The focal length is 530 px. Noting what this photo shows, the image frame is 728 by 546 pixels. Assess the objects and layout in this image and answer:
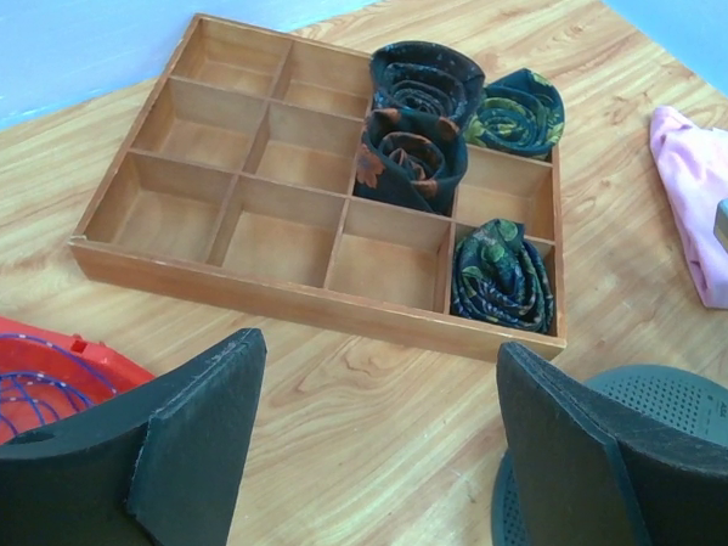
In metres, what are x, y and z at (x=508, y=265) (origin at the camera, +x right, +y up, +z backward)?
(0.103, 0.005, -0.371)

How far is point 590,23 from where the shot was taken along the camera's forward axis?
66.2cm

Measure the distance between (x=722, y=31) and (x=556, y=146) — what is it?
16.35 inches

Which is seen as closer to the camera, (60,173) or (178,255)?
(178,255)

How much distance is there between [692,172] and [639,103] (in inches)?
4.99

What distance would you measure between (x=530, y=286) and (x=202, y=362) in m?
0.297

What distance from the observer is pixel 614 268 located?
1.528 feet

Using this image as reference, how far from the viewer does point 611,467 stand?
74mm

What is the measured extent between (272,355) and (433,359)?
0.391 ft

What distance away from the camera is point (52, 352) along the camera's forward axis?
0.291 m

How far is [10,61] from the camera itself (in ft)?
1.371

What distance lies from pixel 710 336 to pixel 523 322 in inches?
8.01

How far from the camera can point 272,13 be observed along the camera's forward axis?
0.541m

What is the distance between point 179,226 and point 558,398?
37.5 cm

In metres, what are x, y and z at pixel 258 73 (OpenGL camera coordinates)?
(-0.102, 0.193, -0.514)

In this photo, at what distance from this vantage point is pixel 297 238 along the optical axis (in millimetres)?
430

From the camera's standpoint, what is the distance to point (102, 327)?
374mm

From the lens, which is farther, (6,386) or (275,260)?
(275,260)

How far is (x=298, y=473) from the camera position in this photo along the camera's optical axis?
342 mm

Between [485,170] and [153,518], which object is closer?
[153,518]

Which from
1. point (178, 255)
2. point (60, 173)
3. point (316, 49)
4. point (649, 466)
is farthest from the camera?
point (316, 49)

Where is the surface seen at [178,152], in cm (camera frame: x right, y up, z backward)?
(-15.9, 10.3, -45.7)

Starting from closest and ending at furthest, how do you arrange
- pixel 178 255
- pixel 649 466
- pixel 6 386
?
1. pixel 649 466
2. pixel 6 386
3. pixel 178 255
